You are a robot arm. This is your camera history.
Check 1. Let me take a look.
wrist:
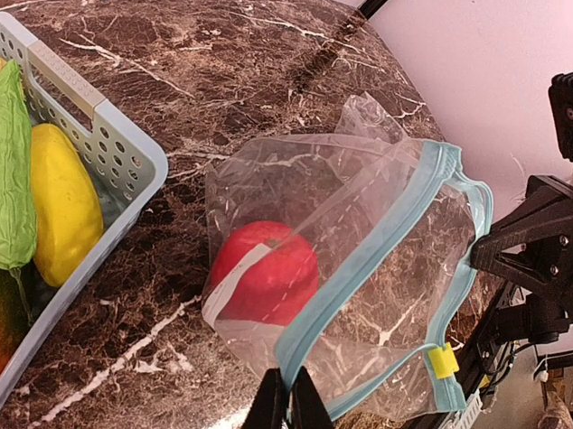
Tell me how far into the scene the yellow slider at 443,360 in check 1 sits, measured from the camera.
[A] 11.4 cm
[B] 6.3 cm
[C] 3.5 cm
[A]
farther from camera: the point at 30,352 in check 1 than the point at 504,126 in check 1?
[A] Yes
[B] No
[B]
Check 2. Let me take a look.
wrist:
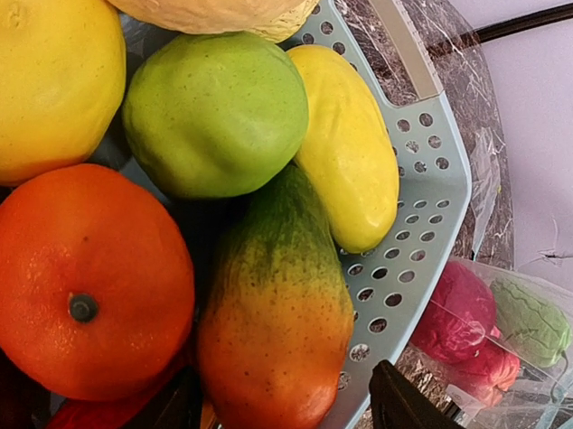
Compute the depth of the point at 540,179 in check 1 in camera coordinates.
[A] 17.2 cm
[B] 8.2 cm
[A]
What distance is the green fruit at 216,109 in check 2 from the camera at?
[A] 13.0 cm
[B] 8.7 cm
[B]
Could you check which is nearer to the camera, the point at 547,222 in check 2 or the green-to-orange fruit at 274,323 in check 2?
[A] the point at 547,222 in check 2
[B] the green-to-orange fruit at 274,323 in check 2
[B]
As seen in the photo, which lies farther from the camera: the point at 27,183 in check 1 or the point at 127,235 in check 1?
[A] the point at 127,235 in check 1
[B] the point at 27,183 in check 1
[A]
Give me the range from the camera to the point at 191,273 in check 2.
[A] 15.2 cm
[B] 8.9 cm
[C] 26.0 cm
[B]
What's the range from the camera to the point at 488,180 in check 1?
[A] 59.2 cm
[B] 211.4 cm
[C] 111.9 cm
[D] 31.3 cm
[A]
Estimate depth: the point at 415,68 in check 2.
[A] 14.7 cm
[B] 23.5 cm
[A]
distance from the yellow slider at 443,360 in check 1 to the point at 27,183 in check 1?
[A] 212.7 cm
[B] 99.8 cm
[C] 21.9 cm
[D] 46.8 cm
[C]
